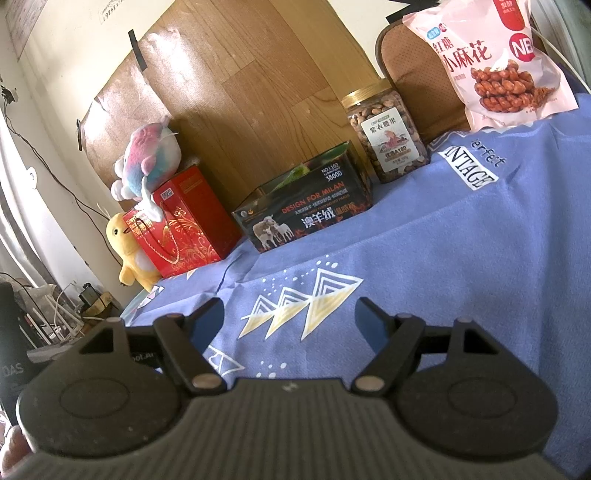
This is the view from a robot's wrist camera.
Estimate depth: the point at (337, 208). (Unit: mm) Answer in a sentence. From the viewpoint of this photo, the point at (337, 208) is 384 mm away.
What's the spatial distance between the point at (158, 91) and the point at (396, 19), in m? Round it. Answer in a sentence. The Euclidean distance from the point at (158, 91) to the point at (396, 19) measures 0.52 m.
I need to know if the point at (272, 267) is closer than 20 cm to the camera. nope
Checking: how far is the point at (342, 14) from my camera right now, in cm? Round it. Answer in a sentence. From the lens, the point at (342, 14) is about 37 cm away.
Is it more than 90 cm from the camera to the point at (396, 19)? nope
